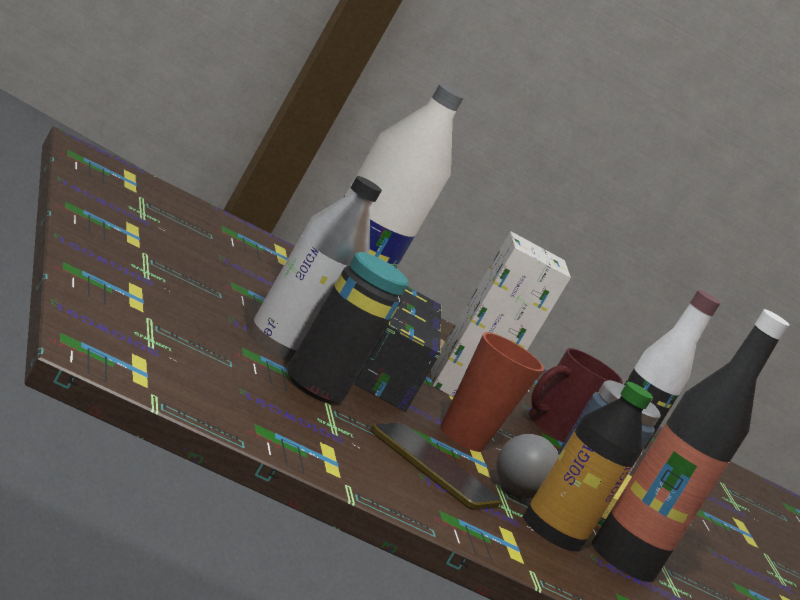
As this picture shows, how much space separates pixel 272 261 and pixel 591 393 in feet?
1.331

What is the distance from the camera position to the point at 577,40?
18.823 feet

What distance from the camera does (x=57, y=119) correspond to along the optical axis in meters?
5.884

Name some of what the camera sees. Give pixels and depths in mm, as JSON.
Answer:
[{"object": "cup", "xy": [489, 391], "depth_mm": 2454}, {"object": "bottle", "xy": [589, 471], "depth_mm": 2321}]

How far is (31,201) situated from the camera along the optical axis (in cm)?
516.0

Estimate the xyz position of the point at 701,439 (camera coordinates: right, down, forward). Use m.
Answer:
(0.303, 0.140, 2.339)

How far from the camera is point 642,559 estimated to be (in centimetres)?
237.3

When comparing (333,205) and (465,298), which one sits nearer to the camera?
(333,205)

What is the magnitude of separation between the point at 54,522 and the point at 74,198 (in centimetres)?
125.5

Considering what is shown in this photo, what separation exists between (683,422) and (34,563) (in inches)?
57.99

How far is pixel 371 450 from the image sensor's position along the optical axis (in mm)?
2305

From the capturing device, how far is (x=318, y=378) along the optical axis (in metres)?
2.348

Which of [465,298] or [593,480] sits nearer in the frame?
[593,480]

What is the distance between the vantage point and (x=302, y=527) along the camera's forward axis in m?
4.243

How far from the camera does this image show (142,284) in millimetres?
2400

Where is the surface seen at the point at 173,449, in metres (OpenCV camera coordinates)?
(-0.205, 0.135, 2.101)

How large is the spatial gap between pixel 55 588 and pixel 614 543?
52.88 inches
